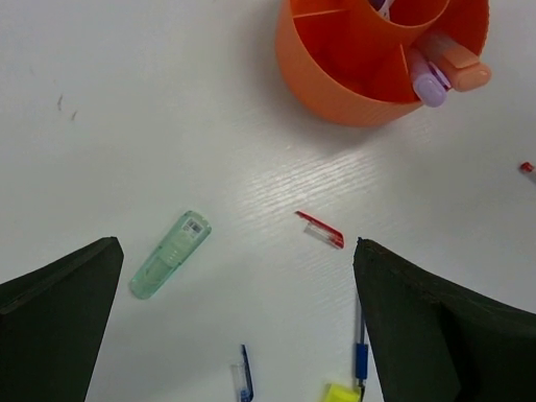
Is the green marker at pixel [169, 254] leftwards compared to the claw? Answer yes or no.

yes

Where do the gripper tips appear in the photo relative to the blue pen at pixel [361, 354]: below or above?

above

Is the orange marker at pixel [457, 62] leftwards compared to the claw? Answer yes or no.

no

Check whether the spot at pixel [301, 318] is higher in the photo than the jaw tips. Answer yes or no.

no

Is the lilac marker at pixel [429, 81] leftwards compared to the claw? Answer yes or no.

no

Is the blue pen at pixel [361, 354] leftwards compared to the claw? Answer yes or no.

no

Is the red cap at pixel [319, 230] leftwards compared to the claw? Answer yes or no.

no

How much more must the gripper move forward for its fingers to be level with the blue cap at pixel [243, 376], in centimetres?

2.5 centimetres

